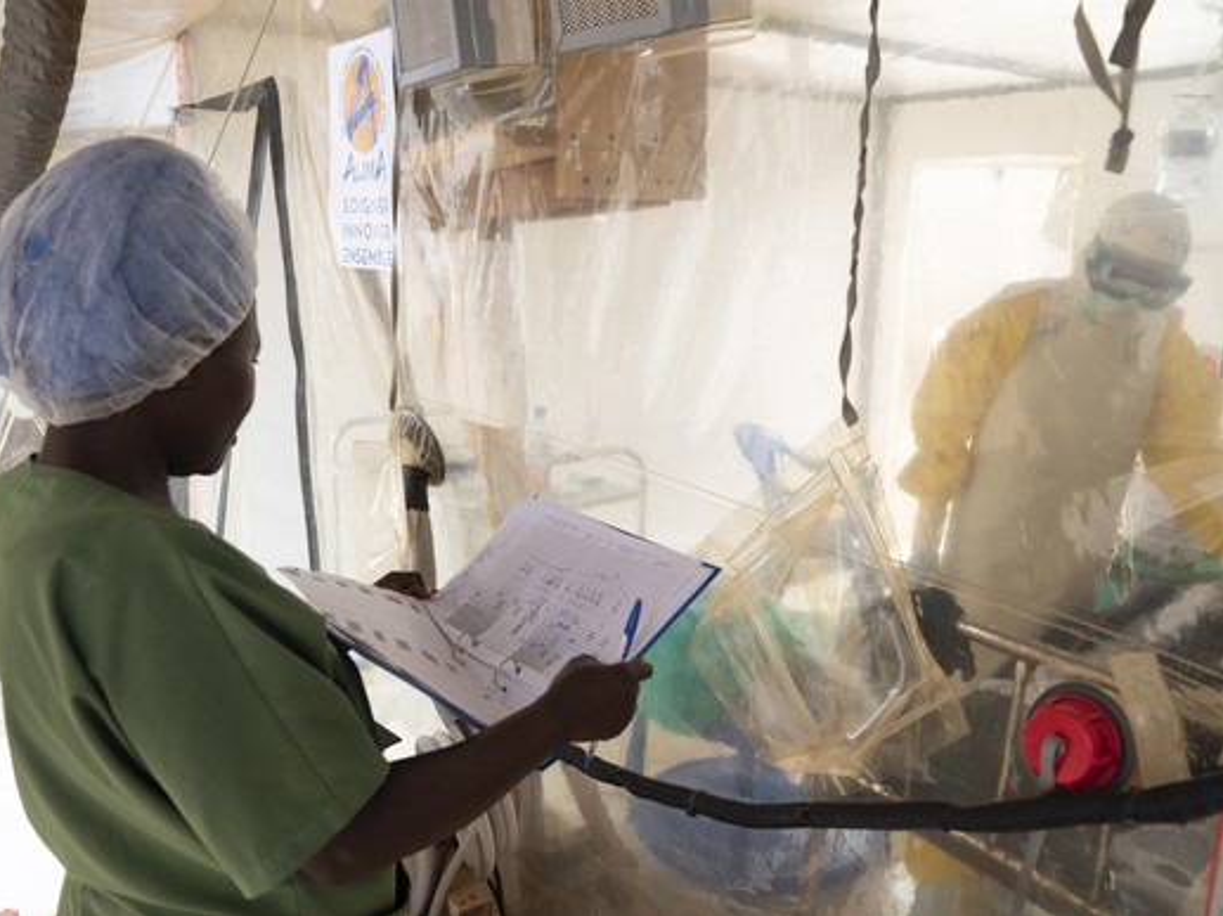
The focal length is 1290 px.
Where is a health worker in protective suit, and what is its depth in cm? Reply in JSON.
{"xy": [1065, 424], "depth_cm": 223.3}
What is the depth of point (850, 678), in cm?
256.2
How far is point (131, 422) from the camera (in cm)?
199.3
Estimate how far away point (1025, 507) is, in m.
2.294
